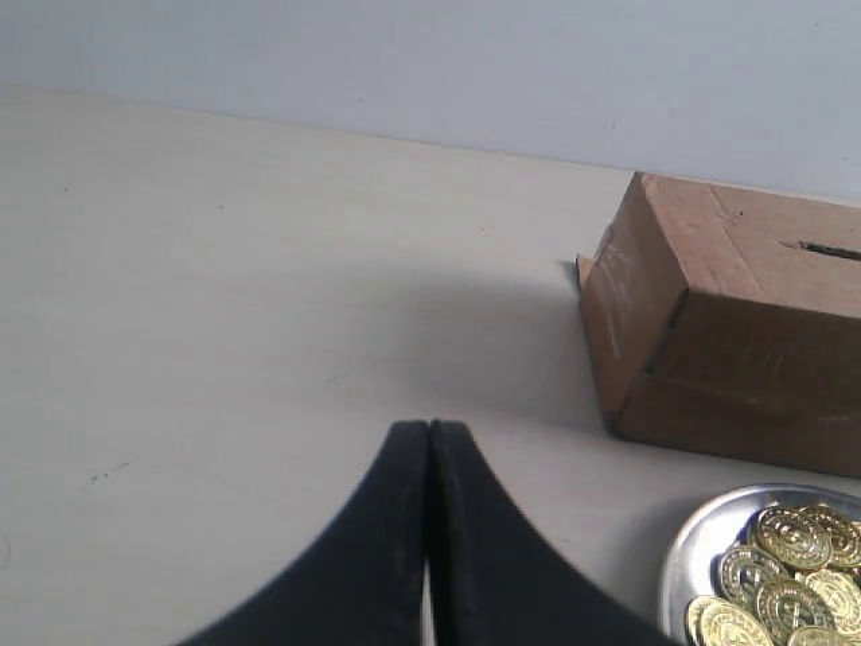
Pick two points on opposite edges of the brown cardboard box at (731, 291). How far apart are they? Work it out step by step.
True size ≈ 16.4 cm
Edges: (706, 453), (747, 191)
Size in the image = √((747 − 706)² + (453 − 191)²) = 265 px
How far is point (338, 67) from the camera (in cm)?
63.3
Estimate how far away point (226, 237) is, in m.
0.482
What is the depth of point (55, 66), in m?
0.628
